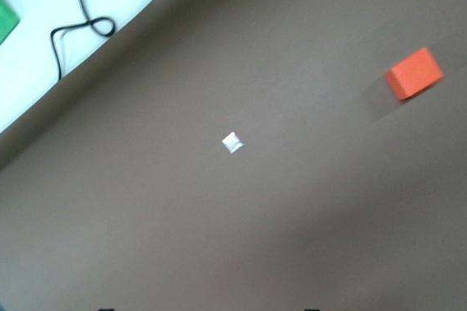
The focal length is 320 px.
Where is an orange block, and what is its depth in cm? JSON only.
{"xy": [418, 71], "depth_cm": 43.8}
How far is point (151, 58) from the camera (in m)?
0.565
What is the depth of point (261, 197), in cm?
56.3
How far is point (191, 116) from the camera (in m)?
0.567
